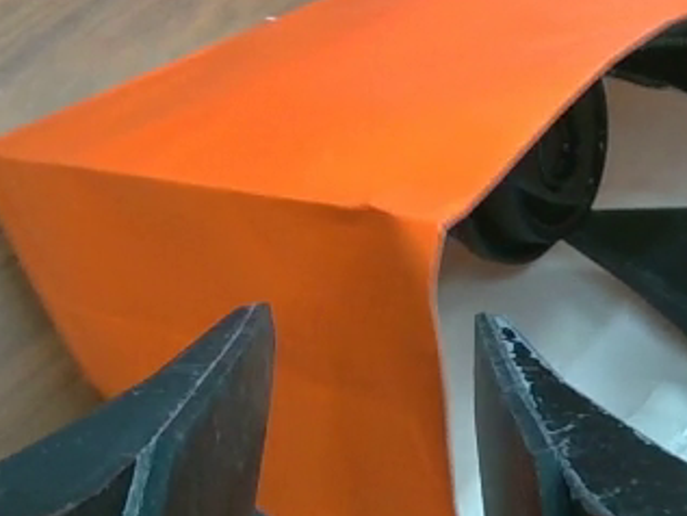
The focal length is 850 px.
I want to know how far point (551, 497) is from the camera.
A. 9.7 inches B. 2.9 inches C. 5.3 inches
B.
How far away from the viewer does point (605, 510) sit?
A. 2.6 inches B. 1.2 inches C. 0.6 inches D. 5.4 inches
A.
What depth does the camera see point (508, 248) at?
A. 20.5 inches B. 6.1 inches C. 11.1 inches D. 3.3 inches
C.
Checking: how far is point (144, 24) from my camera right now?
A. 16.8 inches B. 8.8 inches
A.
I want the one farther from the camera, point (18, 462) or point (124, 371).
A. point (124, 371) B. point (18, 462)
A.
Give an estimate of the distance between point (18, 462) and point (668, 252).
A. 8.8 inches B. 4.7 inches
A.
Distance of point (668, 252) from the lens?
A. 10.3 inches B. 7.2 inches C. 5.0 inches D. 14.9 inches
A.
